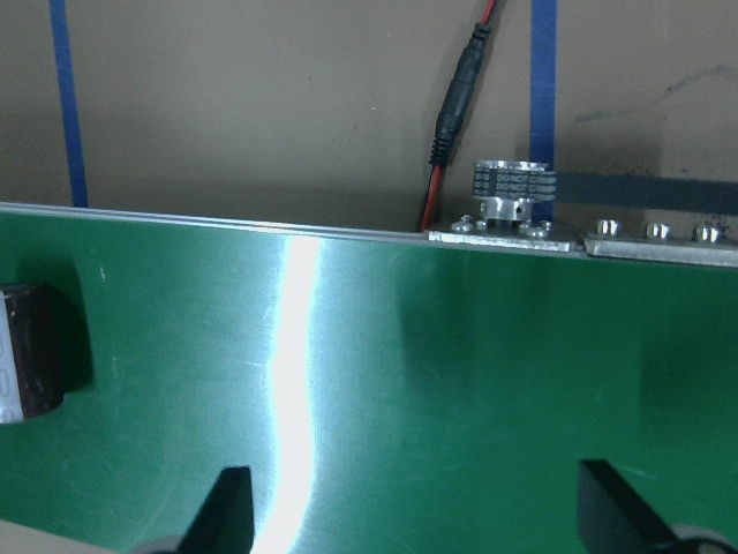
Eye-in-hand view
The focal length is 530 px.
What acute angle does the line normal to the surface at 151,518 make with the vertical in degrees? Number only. 3
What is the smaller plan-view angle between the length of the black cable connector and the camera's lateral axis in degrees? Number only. 72
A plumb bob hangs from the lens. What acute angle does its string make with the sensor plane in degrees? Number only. 71
